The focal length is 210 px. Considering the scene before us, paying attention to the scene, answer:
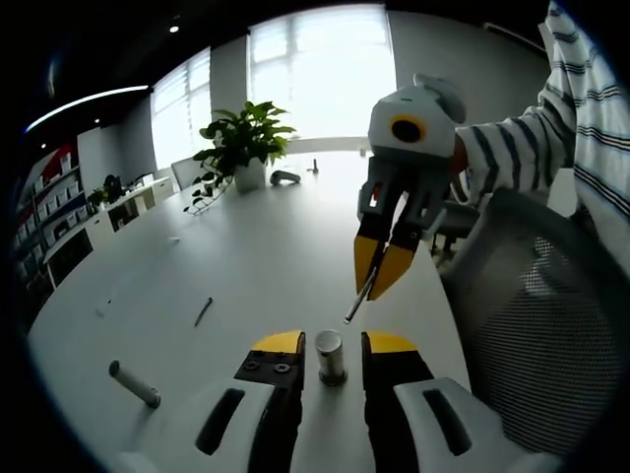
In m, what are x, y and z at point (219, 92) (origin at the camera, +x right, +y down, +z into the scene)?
(-1.503, -2.020, 1.990)

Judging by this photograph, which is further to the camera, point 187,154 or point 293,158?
point 187,154

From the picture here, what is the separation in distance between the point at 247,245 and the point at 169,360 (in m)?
0.26

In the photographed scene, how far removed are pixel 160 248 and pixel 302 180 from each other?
587 millimetres

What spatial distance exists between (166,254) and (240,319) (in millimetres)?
306

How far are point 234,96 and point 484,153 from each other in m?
2.91

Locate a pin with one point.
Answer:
[331, 359]

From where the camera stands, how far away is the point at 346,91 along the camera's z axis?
1876mm

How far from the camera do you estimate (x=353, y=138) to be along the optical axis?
2127 mm

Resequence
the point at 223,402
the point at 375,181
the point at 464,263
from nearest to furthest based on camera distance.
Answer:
the point at 223,402
the point at 375,181
the point at 464,263

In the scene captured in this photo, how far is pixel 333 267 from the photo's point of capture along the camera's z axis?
316 mm

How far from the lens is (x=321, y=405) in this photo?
0.462 feet

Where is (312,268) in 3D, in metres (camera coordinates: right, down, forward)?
(-0.027, 0.041, 0.316)

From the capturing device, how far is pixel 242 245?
1.270 feet

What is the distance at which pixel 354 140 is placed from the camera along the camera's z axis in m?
2.14

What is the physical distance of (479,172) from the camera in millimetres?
195

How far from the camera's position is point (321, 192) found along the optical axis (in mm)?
653

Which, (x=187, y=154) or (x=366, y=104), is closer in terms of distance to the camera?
(x=366, y=104)
